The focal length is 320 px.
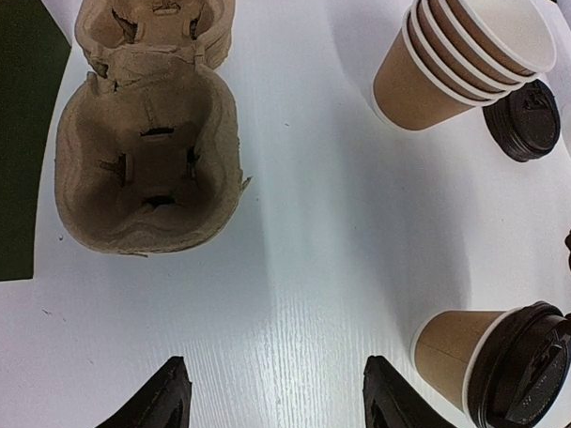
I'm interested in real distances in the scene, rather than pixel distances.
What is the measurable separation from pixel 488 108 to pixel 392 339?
0.817ft

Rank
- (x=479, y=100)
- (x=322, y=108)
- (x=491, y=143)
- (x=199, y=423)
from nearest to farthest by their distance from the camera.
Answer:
(x=479, y=100) < (x=199, y=423) < (x=322, y=108) < (x=491, y=143)

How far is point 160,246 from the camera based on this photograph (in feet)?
0.488

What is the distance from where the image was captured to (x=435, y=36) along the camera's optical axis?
0.149m

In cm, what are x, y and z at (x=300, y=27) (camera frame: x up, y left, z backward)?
(17.3, -1.4, -26.2)

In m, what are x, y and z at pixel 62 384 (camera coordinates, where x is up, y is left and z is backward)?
(-0.140, 0.180, -0.190)

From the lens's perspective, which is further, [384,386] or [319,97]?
[319,97]

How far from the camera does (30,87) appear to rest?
0.176 m

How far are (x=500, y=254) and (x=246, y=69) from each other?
0.292 meters

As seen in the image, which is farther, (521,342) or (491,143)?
(491,143)

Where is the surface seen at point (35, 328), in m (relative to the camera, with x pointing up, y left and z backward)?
(-0.094, 0.203, -0.193)

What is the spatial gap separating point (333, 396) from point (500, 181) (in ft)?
0.844

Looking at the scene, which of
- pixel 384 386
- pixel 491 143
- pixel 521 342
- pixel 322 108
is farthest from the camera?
pixel 491 143

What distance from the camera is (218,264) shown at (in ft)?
0.735

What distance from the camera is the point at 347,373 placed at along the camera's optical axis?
8.94 inches

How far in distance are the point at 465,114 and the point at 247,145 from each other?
22.0 centimetres

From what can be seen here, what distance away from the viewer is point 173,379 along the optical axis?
0.254 feet

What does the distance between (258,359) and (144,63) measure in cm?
21.0

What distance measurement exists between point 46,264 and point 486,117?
43.1 cm

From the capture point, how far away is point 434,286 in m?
0.247

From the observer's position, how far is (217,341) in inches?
8.52

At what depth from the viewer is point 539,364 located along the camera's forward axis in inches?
5.01

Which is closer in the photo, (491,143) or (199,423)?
(199,423)
